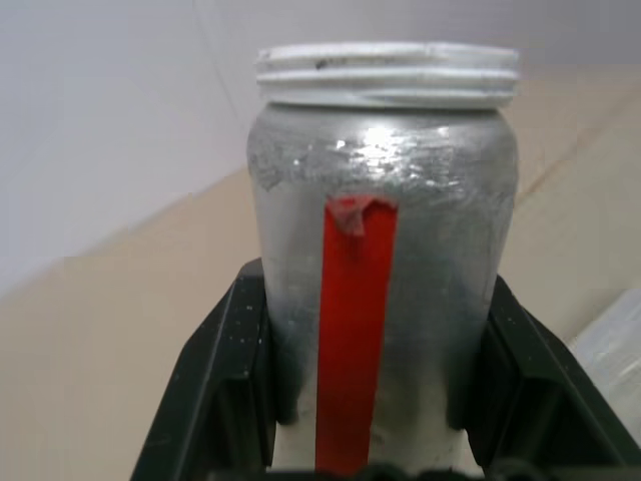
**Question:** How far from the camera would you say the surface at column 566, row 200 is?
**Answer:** 27.9 cm

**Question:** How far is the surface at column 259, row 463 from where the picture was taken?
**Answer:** 6.6 cm

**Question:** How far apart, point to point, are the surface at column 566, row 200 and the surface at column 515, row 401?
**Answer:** 26.8 cm

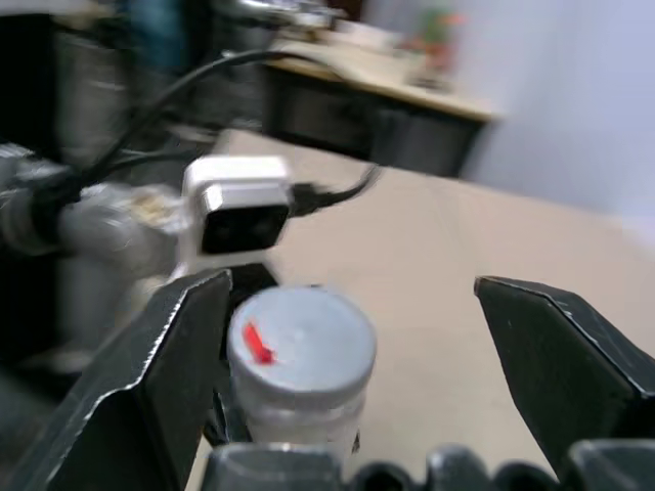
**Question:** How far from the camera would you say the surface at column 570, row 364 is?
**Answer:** 6.8 cm

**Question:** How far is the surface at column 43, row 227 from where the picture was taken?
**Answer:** 29.0 cm

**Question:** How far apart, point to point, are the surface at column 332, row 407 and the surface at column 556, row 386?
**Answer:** 7.0 cm

